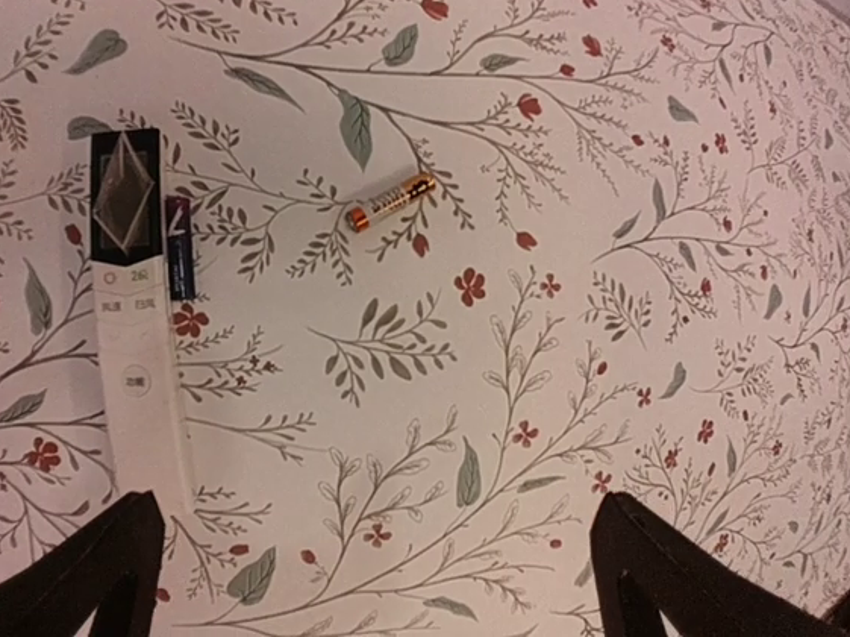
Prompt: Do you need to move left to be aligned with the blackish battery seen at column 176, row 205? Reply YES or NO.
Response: YES

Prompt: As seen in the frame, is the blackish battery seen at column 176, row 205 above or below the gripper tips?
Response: above

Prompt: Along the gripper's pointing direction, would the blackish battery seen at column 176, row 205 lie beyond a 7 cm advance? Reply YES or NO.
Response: YES

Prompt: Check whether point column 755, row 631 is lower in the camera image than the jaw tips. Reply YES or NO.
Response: YES

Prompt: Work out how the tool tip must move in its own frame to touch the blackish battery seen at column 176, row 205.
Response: 8.2 cm left, then 2.5 cm up, then 12.9 cm forward

